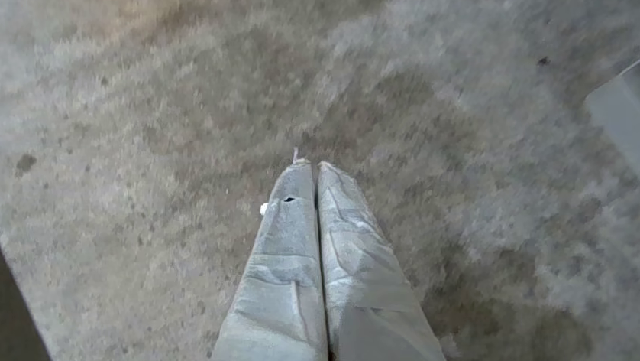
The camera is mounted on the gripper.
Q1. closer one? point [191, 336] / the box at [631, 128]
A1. point [191, 336]

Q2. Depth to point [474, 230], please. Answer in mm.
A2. 654 millimeters

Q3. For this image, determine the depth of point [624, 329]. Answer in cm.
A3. 66.6 centimeters

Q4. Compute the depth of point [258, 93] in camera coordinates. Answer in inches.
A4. 25.1 inches

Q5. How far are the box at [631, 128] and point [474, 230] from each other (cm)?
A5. 26.1 centimeters

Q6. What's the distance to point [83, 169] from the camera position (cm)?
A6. 58.6 centimeters

